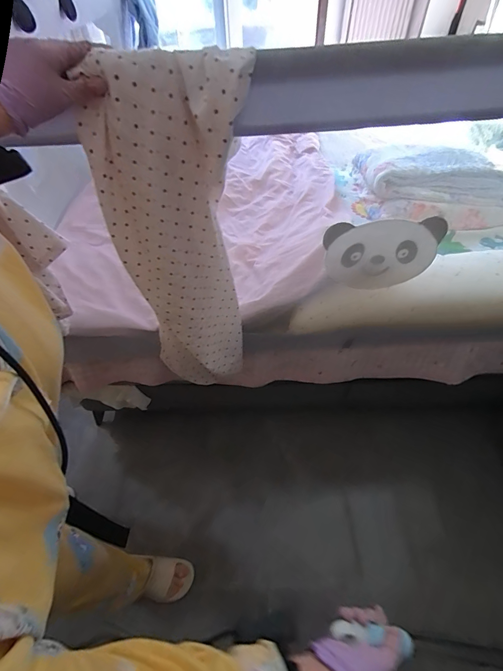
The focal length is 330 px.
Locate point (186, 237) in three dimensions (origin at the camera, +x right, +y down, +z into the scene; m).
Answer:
(-0.110, -0.166, 0.551)

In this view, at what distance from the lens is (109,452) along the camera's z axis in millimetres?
1383

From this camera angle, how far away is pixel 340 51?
1.388 ft

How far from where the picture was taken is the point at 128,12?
5.325 feet

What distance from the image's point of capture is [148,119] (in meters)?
0.438

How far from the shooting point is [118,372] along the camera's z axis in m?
0.980

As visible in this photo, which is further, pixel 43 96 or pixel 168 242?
pixel 168 242

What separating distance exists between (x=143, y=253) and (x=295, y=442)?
96.9cm

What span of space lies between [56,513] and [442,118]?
0.674 meters

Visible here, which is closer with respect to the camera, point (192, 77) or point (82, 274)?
point (192, 77)

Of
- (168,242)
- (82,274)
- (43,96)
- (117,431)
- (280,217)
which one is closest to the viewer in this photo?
(43,96)

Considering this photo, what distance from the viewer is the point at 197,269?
1.956 ft

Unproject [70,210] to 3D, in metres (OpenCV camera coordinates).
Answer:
(-0.748, -0.516, 1.345)

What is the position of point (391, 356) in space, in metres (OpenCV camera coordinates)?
(0.421, 0.062, 0.980)

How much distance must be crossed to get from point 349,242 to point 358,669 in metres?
0.622

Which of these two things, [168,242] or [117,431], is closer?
[168,242]

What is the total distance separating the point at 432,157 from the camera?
115.7 cm

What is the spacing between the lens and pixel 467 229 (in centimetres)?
112.3

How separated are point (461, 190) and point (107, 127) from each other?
1171 mm

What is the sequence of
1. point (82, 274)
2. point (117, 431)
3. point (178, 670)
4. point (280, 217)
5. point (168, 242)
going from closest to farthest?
point (178, 670) < point (168, 242) < point (82, 274) < point (280, 217) < point (117, 431)

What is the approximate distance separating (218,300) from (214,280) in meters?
0.054

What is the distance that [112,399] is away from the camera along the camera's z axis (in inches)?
44.53

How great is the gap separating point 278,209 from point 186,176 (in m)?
0.726
